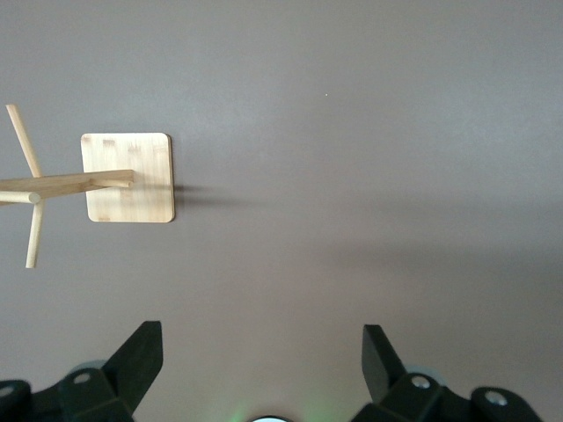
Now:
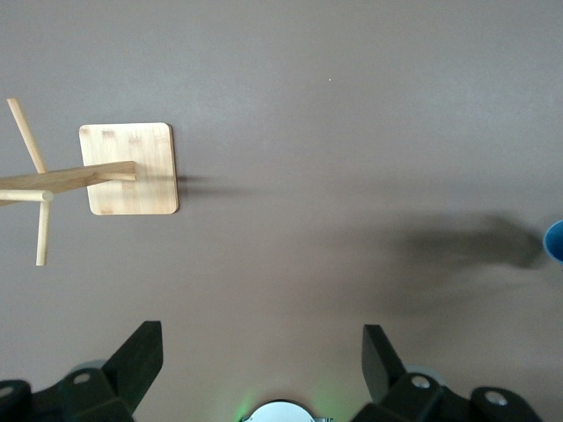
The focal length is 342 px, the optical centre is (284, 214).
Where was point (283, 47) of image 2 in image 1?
[282, 63]
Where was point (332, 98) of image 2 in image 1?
[328, 112]
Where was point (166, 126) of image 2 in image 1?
[165, 136]
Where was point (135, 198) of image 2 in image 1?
[133, 206]
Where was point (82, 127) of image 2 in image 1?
[84, 136]
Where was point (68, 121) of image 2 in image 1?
[70, 130]
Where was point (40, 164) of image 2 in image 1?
[36, 169]
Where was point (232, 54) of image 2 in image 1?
[232, 68]
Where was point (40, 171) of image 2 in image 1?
[35, 176]
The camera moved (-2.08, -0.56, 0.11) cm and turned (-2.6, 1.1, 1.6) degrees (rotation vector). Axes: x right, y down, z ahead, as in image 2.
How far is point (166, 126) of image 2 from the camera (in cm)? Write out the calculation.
Same point in image 1: (165, 136)
Lens distortion: small
With the camera's turn undone = (165, 136) rotated by (2.6, -1.1, -1.6) degrees = (154, 122)
Parallax in x = 154 - 166 = -12 px
Pixels from centre = 154 - 284 = -130 px
Depth = (focal length · move right - pixels from centre · move ahead) / parallax = (342 · (-2.08) - (-130) · 0.11) / (-12) = (-711.36 - (-14.3)) / (-12) = -697.06 / (-12) = 58.1 cm
